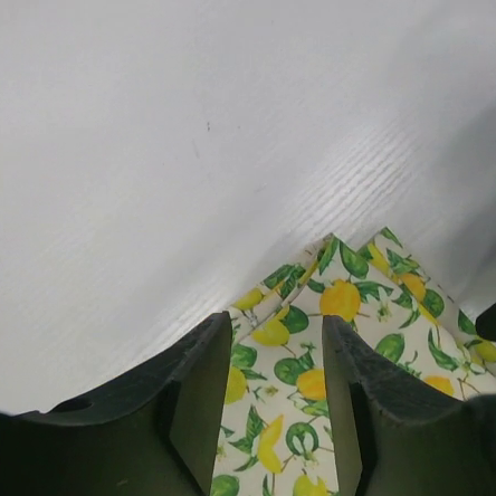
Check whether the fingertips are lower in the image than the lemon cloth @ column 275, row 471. no
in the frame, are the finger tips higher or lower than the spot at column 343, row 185 lower
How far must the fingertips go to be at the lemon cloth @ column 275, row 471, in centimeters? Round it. 14 cm
